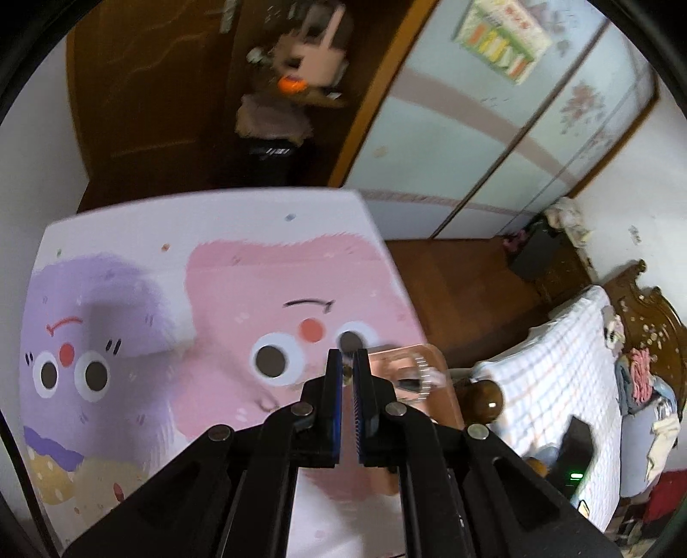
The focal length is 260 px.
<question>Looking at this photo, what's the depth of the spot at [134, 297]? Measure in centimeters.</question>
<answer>I'd estimate 26.7 cm.</answer>
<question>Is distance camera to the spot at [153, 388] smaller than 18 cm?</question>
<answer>No</answer>
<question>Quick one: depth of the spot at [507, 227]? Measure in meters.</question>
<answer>Roughly 1.776 m.</answer>
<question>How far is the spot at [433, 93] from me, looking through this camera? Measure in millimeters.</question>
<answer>616 mm or so.</answer>
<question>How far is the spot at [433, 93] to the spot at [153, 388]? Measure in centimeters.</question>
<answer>It comes to 96.0 cm.</answer>
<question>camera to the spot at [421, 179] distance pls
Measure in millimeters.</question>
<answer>The camera is 1023 mm from the spot at [421, 179].</answer>
